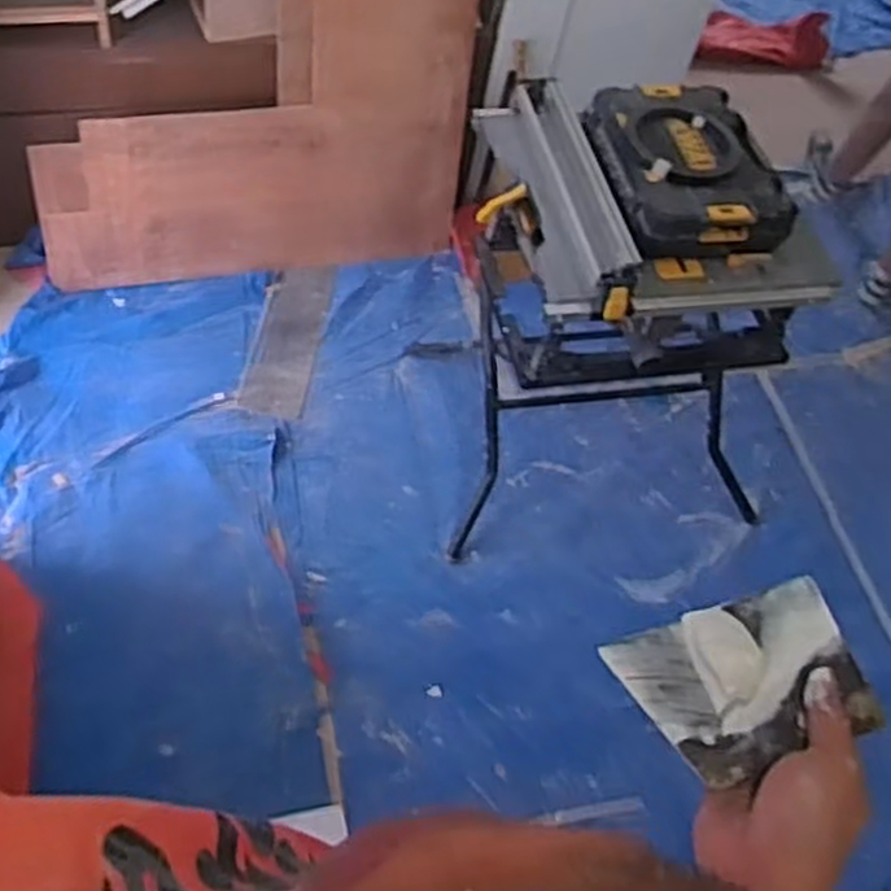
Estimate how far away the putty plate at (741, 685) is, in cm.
55.8
